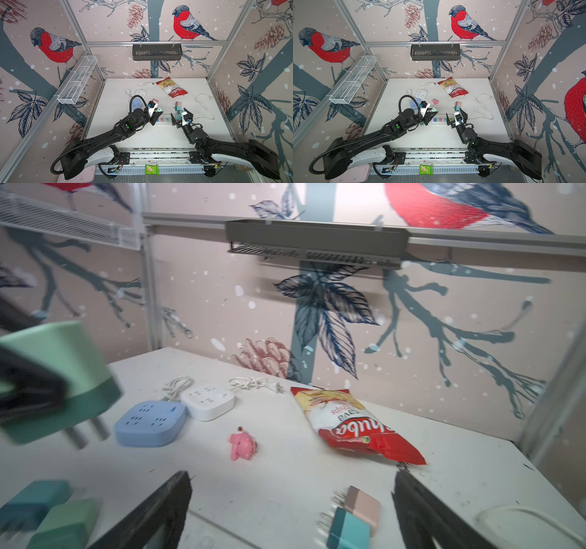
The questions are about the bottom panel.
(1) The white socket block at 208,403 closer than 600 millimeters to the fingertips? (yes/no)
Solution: yes
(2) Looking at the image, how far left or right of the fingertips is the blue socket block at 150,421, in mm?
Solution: 254 to the left
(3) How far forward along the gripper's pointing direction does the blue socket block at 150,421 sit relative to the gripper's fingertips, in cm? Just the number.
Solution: 22.9
